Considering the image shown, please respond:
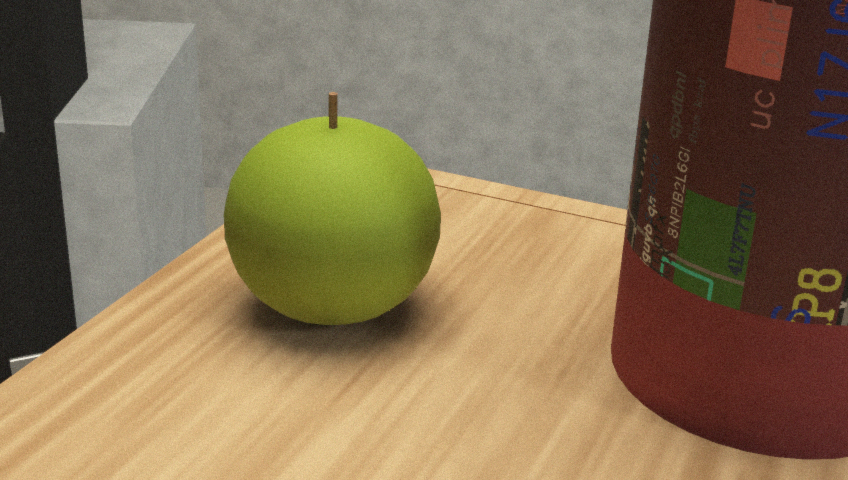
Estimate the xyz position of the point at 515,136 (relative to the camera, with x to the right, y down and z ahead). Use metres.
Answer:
(0.247, -0.280, 3.254)

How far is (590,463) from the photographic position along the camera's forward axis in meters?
0.305

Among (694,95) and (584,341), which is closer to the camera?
(694,95)

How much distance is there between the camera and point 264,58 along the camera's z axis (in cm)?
322.8

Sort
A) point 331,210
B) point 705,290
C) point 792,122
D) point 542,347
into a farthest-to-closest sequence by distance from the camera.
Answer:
point 542,347 → point 331,210 → point 705,290 → point 792,122

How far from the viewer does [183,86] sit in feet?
7.305

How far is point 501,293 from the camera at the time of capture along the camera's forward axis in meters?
0.382

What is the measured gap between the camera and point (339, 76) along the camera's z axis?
322.9cm

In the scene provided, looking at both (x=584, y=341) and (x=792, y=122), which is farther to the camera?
(x=584, y=341)

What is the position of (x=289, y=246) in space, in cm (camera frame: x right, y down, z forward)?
(-3.7, 0.2, 32.8)

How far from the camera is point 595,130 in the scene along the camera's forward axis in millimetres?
3223

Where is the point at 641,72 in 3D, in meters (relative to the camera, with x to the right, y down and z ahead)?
(0.567, -0.436, 3.139)

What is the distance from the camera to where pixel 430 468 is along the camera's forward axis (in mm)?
301

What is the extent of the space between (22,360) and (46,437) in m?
0.551

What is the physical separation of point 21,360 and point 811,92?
0.676 metres

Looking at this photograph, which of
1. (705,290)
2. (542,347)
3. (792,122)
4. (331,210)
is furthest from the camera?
(542,347)

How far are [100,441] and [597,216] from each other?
7.98 inches

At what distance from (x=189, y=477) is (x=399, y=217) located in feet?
0.297

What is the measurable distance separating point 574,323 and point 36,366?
15.7 cm

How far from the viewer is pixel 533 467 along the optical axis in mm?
303

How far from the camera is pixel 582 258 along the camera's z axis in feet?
1.331

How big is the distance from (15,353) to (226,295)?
675 millimetres

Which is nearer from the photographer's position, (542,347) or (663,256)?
(663,256)
